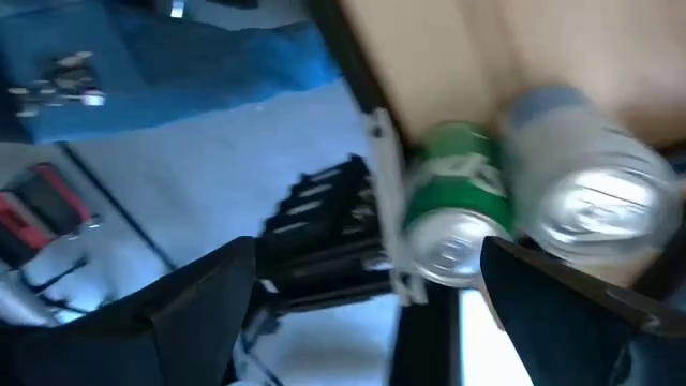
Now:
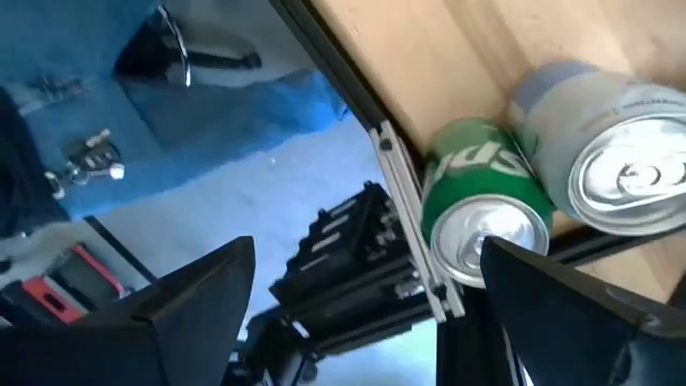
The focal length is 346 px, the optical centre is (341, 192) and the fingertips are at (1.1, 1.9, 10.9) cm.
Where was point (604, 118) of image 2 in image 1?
[580, 159]
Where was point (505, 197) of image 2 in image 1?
[478, 214]
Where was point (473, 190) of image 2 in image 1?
[452, 201]
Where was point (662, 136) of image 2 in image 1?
[626, 187]
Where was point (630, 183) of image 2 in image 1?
[588, 221]
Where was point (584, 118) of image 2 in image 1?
[563, 154]
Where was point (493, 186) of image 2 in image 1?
[470, 201]
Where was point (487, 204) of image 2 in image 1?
[462, 217]
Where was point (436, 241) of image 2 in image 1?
[412, 239]
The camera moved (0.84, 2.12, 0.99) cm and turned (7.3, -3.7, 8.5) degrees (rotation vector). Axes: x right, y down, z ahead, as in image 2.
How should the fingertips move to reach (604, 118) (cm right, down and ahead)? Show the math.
Same point in image 1: (580, 159)
Lens distortion: small
Without the rotation = (580, 159) rotated by (-7.3, 3.7, -8.5) degrees = (607, 165)
Shift in y = 165 − 118 = 47 px
Pixels from centre = 165 − 192 = -27 px
Depth = (focal length × move down − pixels from centre × move ahead) / shift = (346 × 2.12 − (-27) × 0.99) / 47 = (733.52 − (-26.73)) / 47 = 760.25 / 47 = 16.2 cm
Right of the camera = (x − centre x) × depth / focal length = (604 − 341) × 16.2 / 346 = 12.3 cm
Down from the camera = (y − centre y) × depth / focal length = (118 − 192) × 16.2 / 346 = -3.5 cm
Offset = (right, down, depth) − fingertips = (12.3, -3.5, 16.2) − (1.1, 1.9, 10.9) = (11.2, -5.4, 5.3) cm
Would the fingertips close on that exact spot? no
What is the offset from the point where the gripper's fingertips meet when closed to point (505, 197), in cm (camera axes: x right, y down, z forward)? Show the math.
Same point in image 1: (478, 214)
Lens distortion: small
Without the rotation = (478, 214) rotated by (-7.3, 3.7, -8.5) degrees = (512, 237)
Shift in y = 237 − 197 = 40 px
Pixels from centre = 237 − 192 = 45 px
Depth = (focal length × move down − pixels from centre × move ahead) / shift = (346 × 2.12 − 45 × 0.99) / 40 = (733.52 − 44.55) / 40 = 688.97 / 40 = 17.2 cm
Right of the camera = (x − centre x) × depth / focal length = (505 − 341) × 17.2 / 346 = 8.2 cm
Down from the camera = (y − centre y) × depth / focal length = (197 − 192) × 17.2 / 346 = 0.2 cm
Offset = (right, down, depth) − fingertips = (8.2, 0.2, 17.2) − (1.1, 1.9, 10.9) = (7.1, -1.7, 6.3) cm
Would the fingertips close on that exact spot? no
